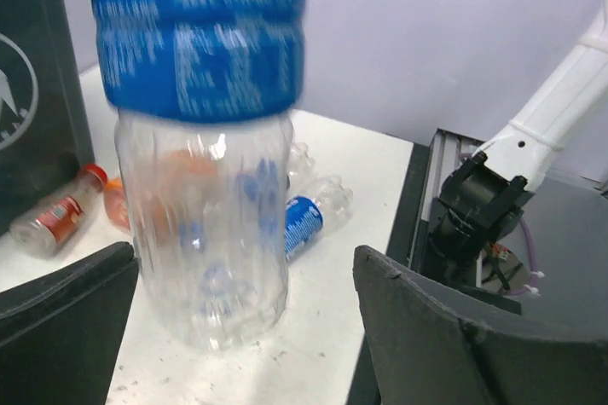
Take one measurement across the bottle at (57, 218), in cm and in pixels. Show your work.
Actual size ≈ 13.9 cm
Endpoints: (22, 246), (107, 180)
Size in pixels = √((107 - 22)² + (246 - 180)²) = 108 px
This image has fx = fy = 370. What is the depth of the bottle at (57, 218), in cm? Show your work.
Distance = focal length × actual size / size in pixels = 370 × 13.9 / 108 = 47.6 cm
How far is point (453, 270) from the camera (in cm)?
48.4
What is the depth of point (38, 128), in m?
0.451
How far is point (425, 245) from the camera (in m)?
0.513
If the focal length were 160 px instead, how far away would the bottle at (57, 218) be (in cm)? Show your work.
Distance = focal length × actual size / size in pixels = 160 × 13.9 / 108 = 20.6 cm
